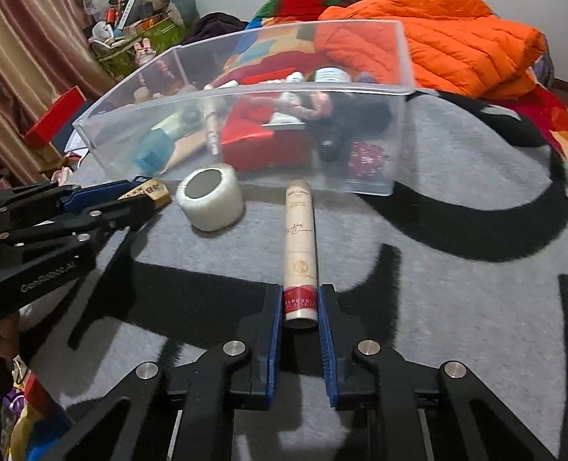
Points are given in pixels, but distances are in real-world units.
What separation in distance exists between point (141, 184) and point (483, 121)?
27.2cm

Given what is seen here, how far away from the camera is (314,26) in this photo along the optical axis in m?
0.210

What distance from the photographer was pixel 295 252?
0.133 metres

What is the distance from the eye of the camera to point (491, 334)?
99 mm

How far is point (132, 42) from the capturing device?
1257 mm

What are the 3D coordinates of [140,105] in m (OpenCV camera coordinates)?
(-0.095, -0.082, 0.155)

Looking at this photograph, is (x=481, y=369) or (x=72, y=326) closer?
(x=481, y=369)

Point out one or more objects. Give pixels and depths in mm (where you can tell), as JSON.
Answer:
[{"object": "orange quilt", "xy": [439, 31], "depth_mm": 342}, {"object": "striped curtain", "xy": [5, 36]}, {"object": "grey table", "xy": [461, 264], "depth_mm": 125}, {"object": "clear plastic bin", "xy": [347, 90]}, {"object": "white tape roll", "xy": [210, 195], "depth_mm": 154}]

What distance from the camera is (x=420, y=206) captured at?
0.152 metres

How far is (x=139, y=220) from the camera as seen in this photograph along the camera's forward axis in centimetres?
17.8

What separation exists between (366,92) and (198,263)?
0.413 feet

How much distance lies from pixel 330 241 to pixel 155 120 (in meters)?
0.134

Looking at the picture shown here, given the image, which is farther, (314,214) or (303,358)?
(314,214)

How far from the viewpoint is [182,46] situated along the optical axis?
261 millimetres

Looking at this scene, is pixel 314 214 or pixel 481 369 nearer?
pixel 481 369

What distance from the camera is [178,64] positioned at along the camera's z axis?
0.280m

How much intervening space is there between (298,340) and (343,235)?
0.061 metres

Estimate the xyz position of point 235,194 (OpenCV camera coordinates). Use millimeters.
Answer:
(-28, -21, 162)
